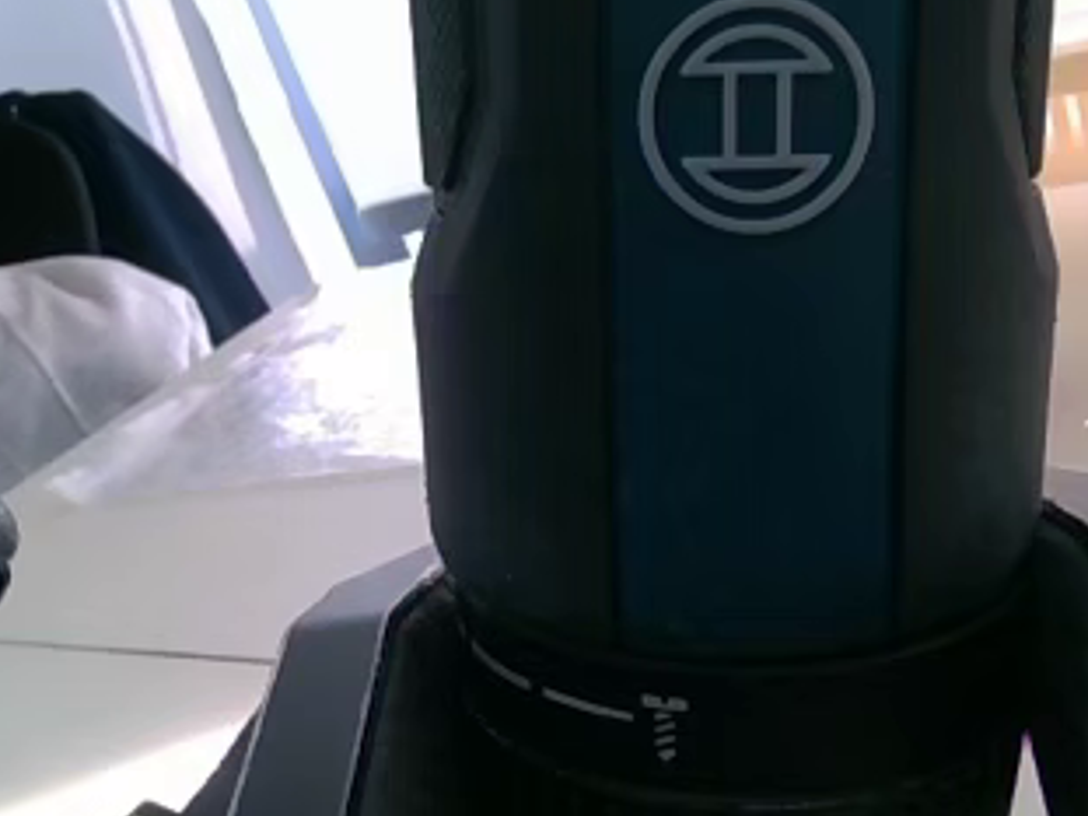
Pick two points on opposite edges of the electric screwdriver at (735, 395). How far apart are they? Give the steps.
True span ≈ 3.4 cm
Edges: (421, 395), (1044, 395)
Span in the image = 1044 − 421 = 623 px
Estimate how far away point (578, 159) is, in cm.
6.6
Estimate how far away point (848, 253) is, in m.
0.066
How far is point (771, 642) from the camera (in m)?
0.072
